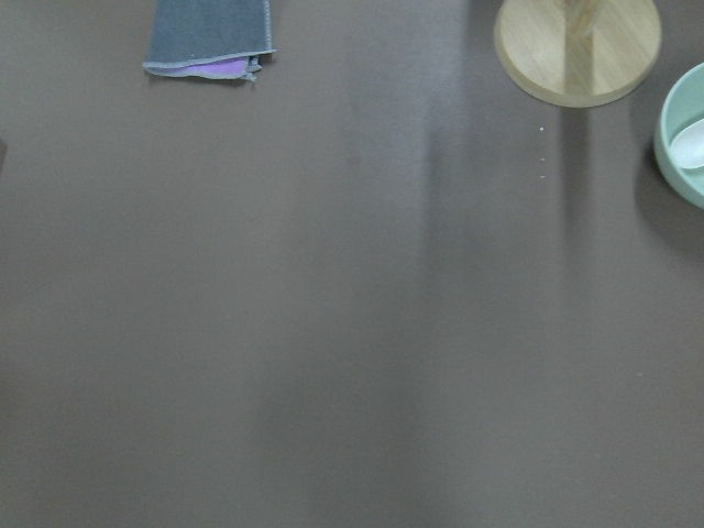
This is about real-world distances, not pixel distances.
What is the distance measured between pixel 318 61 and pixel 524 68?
0.653ft

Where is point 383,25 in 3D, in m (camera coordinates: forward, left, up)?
(0.512, -0.030, 0.238)

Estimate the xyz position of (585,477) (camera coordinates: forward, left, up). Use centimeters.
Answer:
(40.4, -18.5, -17.1)

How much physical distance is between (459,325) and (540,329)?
68mm

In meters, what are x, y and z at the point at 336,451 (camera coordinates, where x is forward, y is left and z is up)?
(0.430, 0.015, -0.160)

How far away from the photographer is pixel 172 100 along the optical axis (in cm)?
52.1

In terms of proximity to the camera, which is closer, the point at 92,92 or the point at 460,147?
the point at 460,147

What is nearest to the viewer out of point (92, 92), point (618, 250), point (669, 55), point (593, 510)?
point (593, 510)

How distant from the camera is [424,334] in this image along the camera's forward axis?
1.450 feet

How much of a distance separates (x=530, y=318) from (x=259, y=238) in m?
0.254

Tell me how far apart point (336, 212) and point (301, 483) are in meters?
0.239

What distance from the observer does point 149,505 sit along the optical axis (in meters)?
0.438

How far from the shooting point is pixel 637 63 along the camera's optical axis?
462 mm

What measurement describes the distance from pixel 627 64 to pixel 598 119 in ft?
0.184

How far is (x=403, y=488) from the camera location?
1.369 ft

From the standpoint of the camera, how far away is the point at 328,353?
448mm

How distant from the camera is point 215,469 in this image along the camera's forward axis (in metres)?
0.438

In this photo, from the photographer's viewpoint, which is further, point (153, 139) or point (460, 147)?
point (153, 139)

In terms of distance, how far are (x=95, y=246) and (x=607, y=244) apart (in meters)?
0.475

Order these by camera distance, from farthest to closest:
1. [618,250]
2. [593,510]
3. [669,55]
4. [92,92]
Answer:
1. [92,92]
2. [669,55]
3. [618,250]
4. [593,510]

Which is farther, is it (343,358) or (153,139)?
(153,139)

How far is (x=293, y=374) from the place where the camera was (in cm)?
44.8

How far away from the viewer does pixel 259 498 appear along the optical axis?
16.87 inches
